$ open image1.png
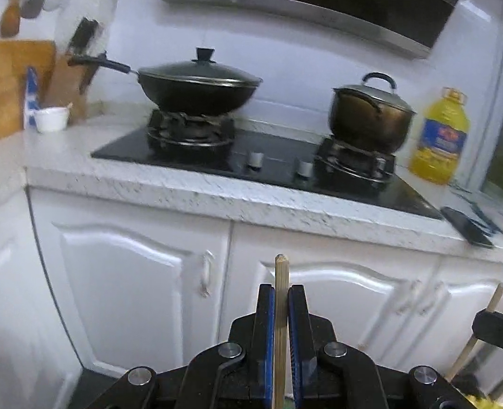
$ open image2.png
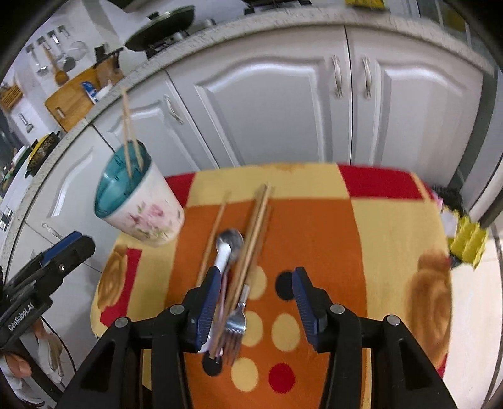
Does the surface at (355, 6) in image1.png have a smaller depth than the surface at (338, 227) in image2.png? nope
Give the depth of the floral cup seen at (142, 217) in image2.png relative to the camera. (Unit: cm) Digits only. 22.9
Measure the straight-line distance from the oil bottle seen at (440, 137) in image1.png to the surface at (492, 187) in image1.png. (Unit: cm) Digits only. 35.1
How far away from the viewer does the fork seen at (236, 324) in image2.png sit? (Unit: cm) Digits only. 19.2
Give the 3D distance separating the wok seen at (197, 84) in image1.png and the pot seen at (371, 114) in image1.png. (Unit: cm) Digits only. 39.4
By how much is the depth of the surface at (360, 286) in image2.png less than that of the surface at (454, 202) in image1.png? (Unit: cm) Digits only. 51.8
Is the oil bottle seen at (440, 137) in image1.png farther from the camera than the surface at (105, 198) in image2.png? yep
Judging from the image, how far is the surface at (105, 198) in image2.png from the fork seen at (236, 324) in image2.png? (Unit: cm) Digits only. 27.3
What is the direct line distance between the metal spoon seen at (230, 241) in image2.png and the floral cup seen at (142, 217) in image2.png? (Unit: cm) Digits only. 12.4
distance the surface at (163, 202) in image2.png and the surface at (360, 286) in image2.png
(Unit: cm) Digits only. 27.4
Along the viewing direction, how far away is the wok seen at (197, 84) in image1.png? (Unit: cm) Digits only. 58.3
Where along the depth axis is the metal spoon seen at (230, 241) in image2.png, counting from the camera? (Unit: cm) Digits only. 24.2
